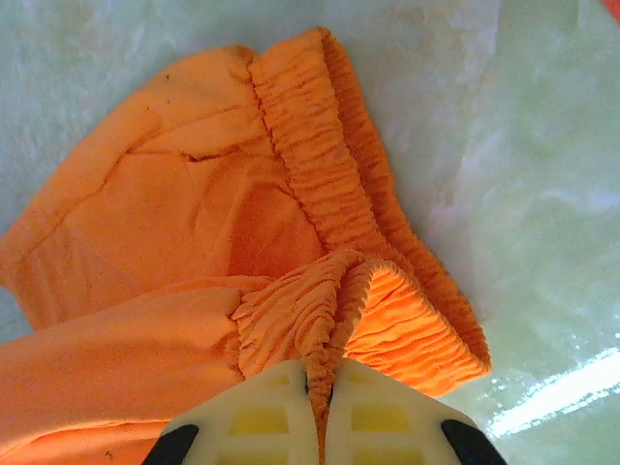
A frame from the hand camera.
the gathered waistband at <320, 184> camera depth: 18.5 cm
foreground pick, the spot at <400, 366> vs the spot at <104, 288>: the spot at <400, 366>
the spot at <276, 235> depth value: 20.6 cm
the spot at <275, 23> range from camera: 18.7 cm
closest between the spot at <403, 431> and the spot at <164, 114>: the spot at <403, 431>
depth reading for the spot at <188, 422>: 6.4 cm
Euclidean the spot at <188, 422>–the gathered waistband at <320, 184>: 13.5 cm
